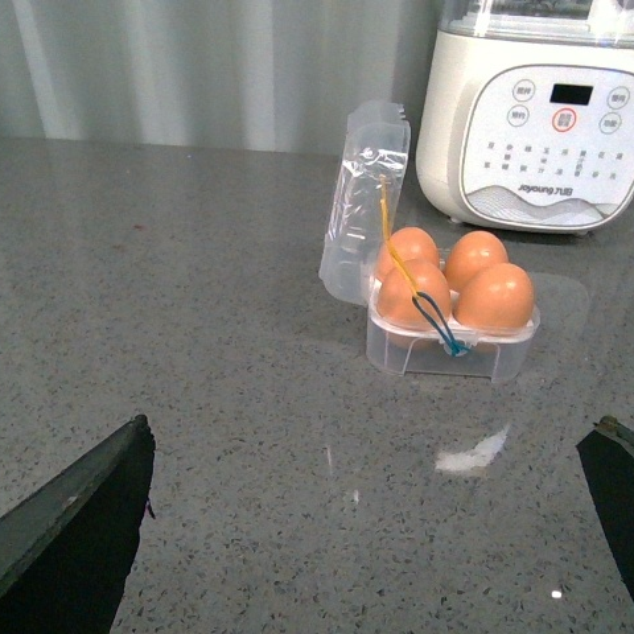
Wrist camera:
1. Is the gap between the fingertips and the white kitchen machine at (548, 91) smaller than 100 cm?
Yes.
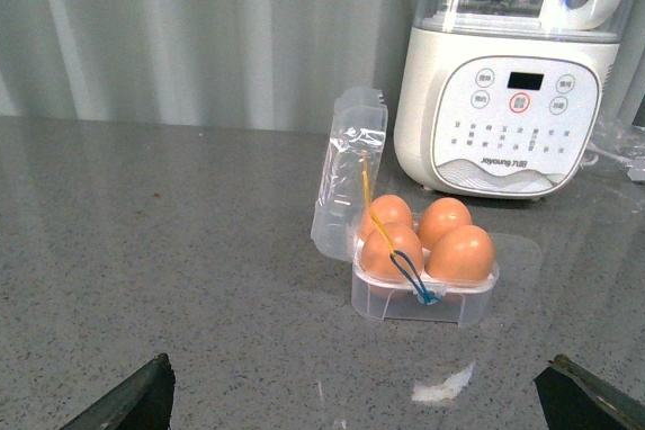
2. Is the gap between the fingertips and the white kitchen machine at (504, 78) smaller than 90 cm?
Yes.
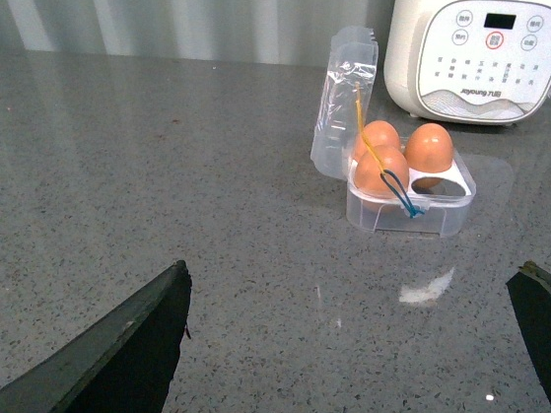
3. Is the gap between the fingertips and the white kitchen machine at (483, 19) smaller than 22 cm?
No.
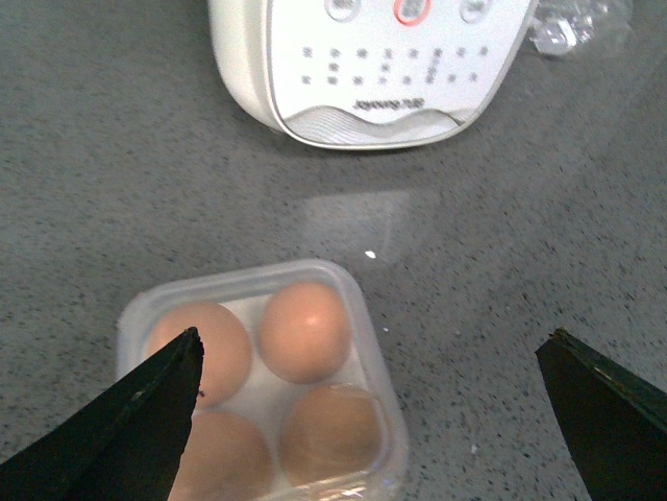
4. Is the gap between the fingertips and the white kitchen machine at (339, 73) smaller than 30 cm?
Yes.
